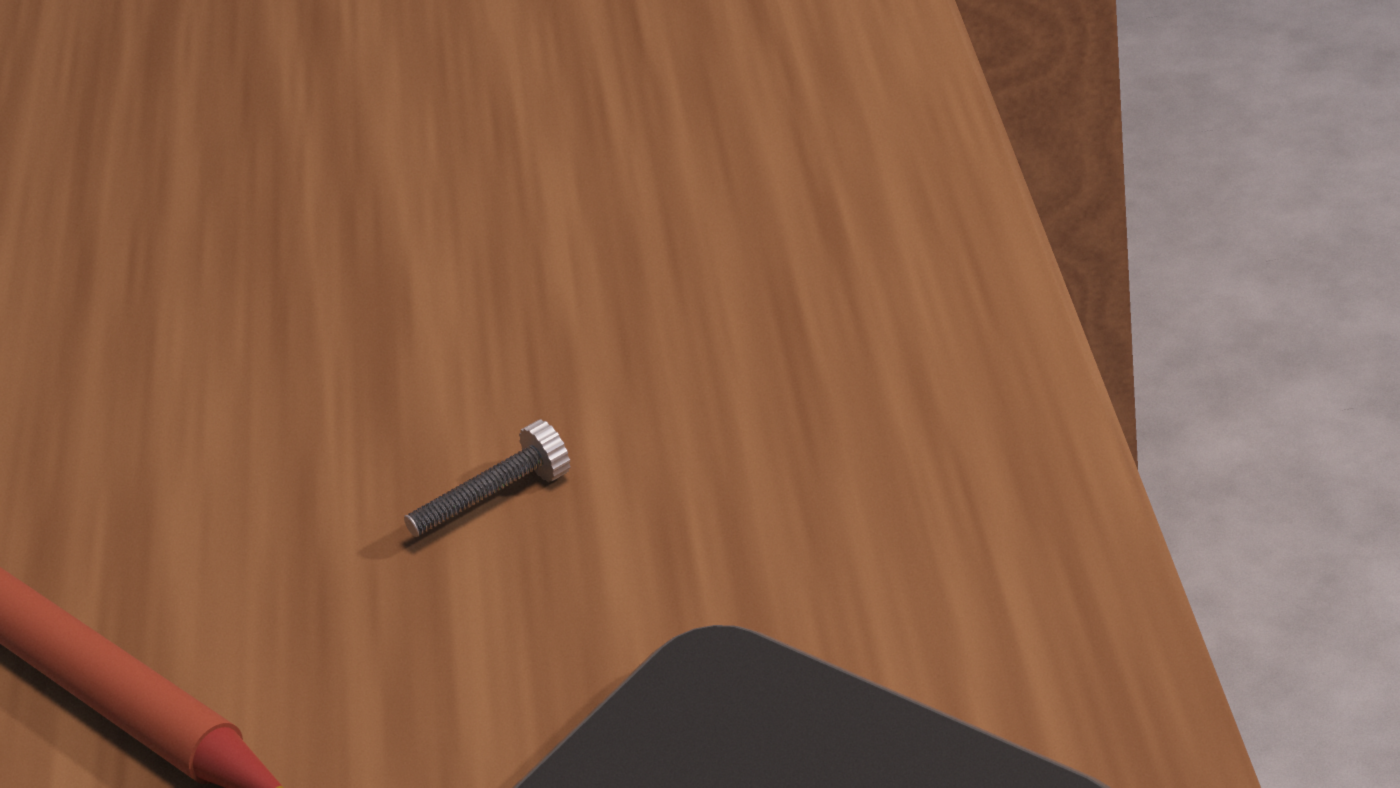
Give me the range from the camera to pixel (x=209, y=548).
44.1 cm
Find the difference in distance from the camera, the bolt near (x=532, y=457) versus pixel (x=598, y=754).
5.8 cm
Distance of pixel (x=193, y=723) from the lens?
39.6 cm
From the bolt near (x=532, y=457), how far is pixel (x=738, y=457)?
3.3 cm
